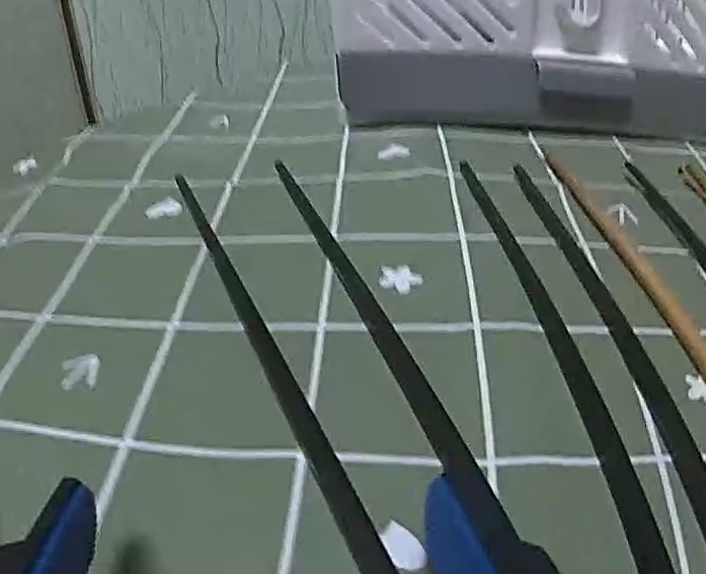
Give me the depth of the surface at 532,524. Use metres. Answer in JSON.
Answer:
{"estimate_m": 0.137}
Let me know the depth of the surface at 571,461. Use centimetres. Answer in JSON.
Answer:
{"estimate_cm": 15.1}
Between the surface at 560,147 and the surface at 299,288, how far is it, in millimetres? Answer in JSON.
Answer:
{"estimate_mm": 170}
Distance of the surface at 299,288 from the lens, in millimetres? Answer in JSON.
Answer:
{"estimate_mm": 209}
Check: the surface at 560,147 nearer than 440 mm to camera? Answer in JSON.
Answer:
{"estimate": true}
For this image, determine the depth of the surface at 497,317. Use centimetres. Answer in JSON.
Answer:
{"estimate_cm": 19.5}
